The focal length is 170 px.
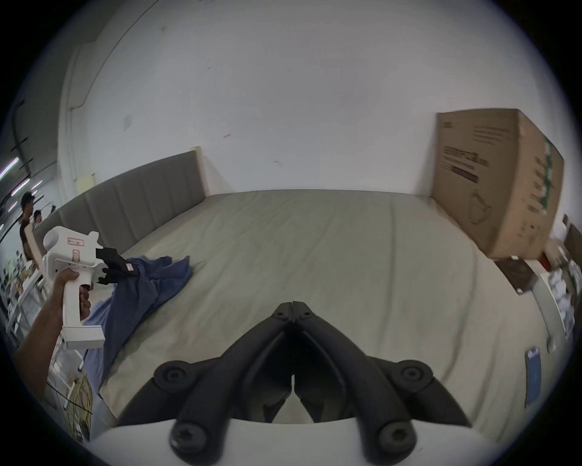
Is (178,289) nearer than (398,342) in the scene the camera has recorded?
No

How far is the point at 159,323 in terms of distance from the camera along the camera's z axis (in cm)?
29.9

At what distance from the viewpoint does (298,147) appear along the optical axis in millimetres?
887

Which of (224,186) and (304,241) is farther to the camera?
(224,186)

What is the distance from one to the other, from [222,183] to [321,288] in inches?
40.89

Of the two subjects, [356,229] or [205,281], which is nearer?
[205,281]

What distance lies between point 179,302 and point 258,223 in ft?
1.400

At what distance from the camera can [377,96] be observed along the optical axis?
2.057 feet

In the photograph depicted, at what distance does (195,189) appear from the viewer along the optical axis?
1025 mm

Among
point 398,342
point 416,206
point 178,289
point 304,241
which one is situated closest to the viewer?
point 398,342

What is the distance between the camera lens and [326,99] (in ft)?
2.329

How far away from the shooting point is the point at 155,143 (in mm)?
1056

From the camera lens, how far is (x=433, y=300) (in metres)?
0.279

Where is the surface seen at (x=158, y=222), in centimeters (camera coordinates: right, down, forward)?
(-72.7, -5.9, 76.1)

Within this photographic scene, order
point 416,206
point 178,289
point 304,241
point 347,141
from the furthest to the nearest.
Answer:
point 347,141
point 416,206
point 304,241
point 178,289

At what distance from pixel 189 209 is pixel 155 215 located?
271 mm

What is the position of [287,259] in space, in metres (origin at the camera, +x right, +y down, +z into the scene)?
(-0.009, 0.073, 0.475)

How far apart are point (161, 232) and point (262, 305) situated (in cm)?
78.3

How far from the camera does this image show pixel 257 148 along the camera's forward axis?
0.943 m

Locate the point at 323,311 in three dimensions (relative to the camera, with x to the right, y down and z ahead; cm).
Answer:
(6.6, 15.6, 32.1)

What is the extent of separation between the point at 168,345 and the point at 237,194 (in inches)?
39.36

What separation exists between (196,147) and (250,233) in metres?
0.894

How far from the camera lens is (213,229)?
2.324 feet
